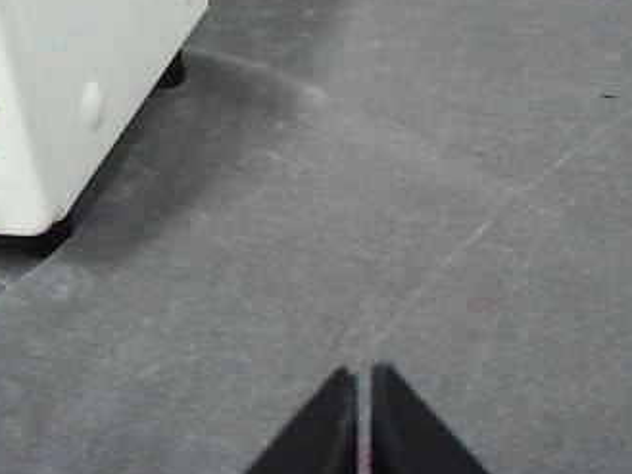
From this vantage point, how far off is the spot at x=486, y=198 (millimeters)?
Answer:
366 millimeters
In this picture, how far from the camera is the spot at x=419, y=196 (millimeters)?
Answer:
370 millimeters
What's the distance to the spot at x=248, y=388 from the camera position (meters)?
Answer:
0.288 meters
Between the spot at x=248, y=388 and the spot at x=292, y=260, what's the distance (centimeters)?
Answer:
6.8 centimeters
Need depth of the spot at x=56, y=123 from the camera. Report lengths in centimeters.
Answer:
31.9 centimeters
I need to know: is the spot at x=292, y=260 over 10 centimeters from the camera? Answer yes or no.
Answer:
Yes
